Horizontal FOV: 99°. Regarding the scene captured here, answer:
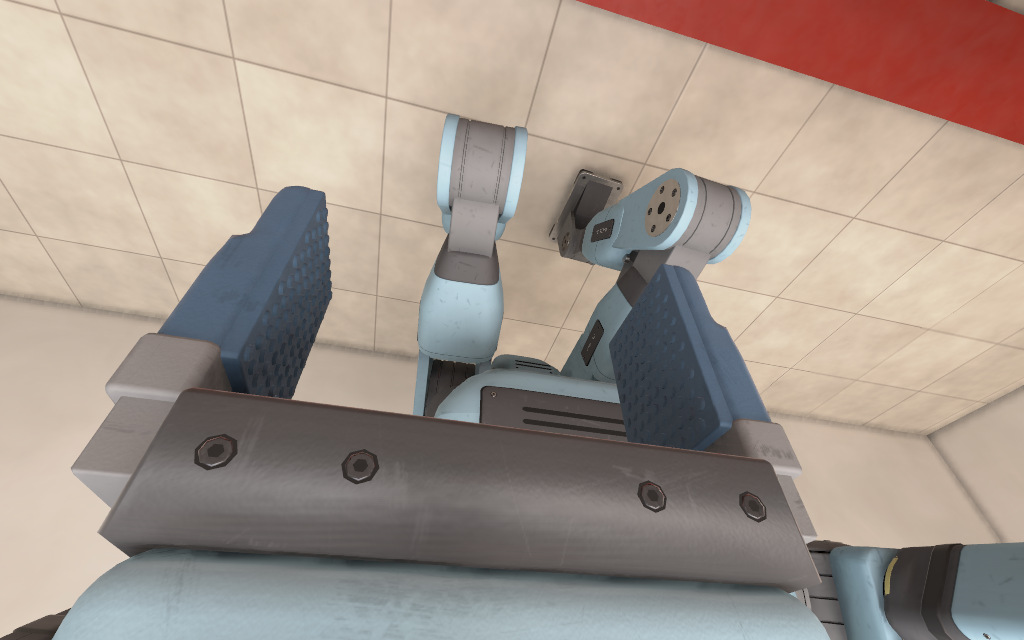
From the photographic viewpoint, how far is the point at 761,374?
1778 mm

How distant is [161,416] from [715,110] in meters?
1.20

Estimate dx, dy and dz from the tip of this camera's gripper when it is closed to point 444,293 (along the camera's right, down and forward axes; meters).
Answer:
(-0.098, -0.029, 0.553)

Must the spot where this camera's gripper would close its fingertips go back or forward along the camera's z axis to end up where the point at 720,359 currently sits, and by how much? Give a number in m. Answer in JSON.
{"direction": "back", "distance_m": 0.028}

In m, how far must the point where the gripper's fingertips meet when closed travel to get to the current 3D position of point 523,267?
1.25

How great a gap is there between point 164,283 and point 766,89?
177.9 centimetres

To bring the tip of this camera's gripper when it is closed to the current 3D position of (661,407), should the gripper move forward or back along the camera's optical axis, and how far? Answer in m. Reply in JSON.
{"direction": "back", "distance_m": 0.018}

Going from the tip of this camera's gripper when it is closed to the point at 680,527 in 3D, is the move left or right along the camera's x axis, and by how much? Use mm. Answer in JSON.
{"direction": "right", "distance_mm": 31}

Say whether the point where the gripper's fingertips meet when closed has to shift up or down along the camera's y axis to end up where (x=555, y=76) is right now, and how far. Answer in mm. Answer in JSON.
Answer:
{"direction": "up", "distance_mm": 522}

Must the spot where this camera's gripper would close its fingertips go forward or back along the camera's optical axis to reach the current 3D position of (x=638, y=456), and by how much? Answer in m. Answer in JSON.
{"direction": "back", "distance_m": 0.059}

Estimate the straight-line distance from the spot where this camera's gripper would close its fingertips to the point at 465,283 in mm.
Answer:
558

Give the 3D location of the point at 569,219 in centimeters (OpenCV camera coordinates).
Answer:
(15.2, -26.6, 116.6)

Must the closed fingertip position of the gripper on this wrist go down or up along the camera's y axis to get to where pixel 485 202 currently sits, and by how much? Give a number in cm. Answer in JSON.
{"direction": "up", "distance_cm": 15.8}

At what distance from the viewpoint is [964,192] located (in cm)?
117.7

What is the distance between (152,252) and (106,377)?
16.34 inches

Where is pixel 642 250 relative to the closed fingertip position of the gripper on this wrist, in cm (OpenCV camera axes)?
(23.9, -11.2, 65.7)

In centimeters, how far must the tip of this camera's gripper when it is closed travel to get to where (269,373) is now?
6.4

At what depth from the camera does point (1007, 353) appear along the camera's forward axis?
168.1 cm

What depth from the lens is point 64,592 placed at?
1.01 m

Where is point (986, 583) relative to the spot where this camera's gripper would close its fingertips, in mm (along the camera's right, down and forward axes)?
(374, 216, 211)
